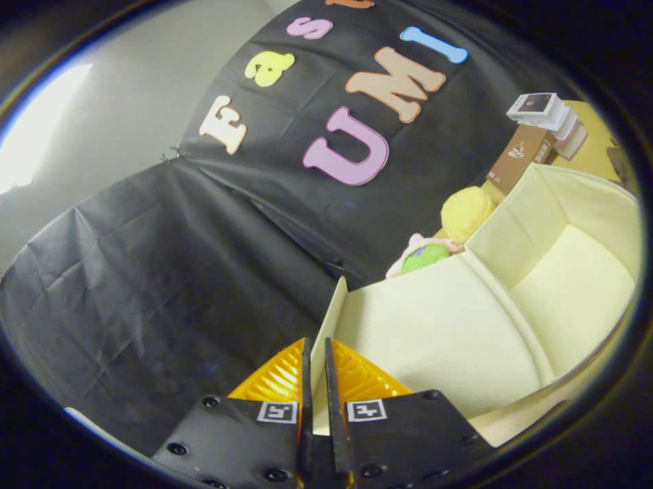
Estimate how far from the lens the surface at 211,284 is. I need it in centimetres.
About 71 centimetres.
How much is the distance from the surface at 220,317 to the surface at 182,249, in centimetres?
Estimated: 32 centimetres.
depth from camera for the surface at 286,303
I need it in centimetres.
Maybe 84 centimetres.
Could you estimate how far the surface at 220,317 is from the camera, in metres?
Approximately 0.67 metres.
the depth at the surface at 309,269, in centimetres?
That's 95 centimetres.
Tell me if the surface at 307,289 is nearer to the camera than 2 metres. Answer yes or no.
Yes
